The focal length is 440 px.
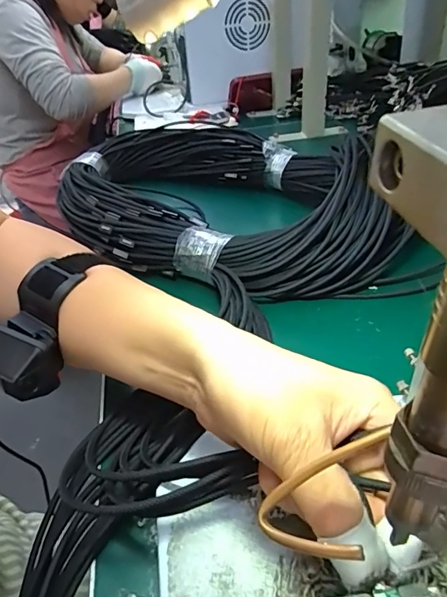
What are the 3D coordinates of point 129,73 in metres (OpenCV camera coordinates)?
(-0.218, -0.521, 1.003)

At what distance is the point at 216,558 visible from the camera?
210 mm

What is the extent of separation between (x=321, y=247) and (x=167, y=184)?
0.304m

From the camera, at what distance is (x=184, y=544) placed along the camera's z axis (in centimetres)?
21.6

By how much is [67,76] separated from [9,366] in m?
0.856

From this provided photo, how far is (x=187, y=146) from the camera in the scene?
0.597 m

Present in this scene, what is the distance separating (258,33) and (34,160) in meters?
0.603

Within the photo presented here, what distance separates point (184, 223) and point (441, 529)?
32.8 centimetres

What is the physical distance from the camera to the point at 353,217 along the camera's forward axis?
0.385 m

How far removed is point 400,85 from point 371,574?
83.1cm

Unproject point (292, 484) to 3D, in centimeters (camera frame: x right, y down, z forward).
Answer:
(2.4, 6.5, 15.5)

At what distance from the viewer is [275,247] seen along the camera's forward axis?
0.376 m

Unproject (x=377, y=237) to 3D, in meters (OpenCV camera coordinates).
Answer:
(0.132, -0.053, 0.379)

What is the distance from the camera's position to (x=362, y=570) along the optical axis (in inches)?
6.25

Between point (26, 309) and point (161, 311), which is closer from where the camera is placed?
point (161, 311)

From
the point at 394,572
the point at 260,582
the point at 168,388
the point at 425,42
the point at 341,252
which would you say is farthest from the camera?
the point at 425,42

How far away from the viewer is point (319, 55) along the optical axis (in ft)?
2.817

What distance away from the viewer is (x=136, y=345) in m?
0.242

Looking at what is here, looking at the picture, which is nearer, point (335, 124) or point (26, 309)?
point (26, 309)

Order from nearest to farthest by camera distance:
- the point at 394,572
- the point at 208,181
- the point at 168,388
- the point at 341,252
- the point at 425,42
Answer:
the point at 394,572
the point at 168,388
the point at 341,252
the point at 208,181
the point at 425,42

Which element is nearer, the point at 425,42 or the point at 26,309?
the point at 26,309

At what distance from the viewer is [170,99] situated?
1.065 metres

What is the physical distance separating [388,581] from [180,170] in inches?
21.05
